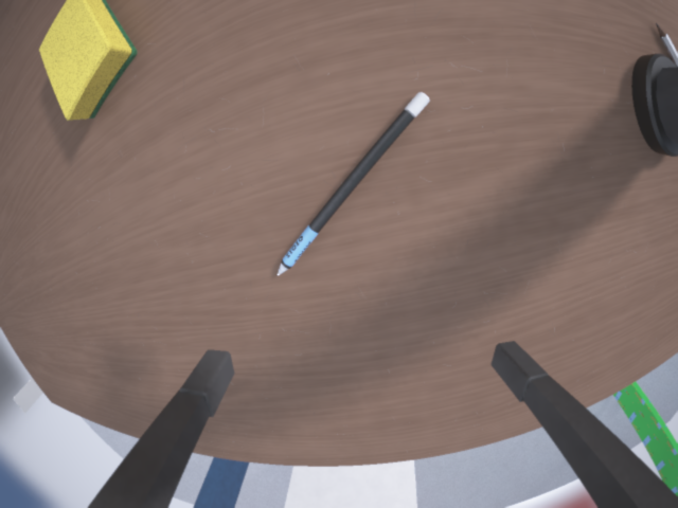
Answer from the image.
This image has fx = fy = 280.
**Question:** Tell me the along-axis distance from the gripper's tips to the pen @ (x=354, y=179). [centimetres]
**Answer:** Still 9.4 cm.

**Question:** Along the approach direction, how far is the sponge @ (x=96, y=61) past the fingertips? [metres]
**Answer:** Still 0.071 m.

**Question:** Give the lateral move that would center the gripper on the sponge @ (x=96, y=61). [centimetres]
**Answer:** About 17.5 cm to the left.

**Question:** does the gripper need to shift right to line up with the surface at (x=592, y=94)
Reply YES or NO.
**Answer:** YES

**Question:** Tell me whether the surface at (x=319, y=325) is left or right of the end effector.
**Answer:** From what I can see, left.

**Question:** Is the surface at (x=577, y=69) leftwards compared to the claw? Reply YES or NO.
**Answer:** NO

